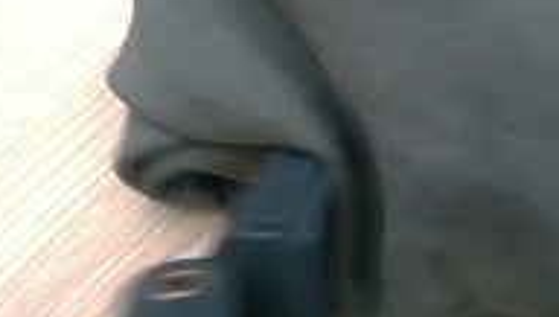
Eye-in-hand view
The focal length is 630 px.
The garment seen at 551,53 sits sixty-eight millimetres from the camera.
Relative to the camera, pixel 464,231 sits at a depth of seventy-five millimetres.
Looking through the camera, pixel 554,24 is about sixty-eight millimetres away.
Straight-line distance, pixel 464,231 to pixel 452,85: eighteen millimetres.
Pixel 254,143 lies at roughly ninety-three millimetres from the camera.
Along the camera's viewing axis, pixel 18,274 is one hundred twenty millimetres out.
